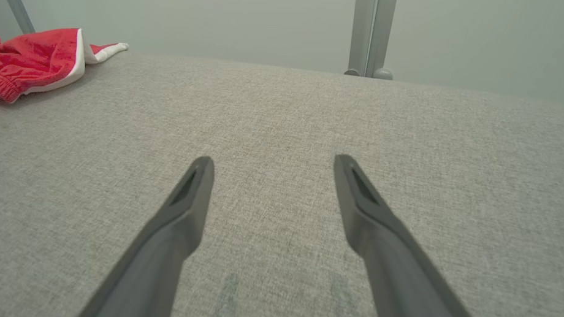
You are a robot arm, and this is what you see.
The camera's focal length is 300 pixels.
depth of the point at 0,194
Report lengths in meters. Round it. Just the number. 0.18
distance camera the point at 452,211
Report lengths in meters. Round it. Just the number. 0.17
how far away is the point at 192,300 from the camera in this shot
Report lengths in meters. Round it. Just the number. 0.13
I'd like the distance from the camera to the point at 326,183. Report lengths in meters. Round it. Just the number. 0.19
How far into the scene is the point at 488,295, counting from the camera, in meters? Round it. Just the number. 0.14
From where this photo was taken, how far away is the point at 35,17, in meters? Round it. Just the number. 0.78
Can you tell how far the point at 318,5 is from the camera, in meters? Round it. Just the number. 0.57
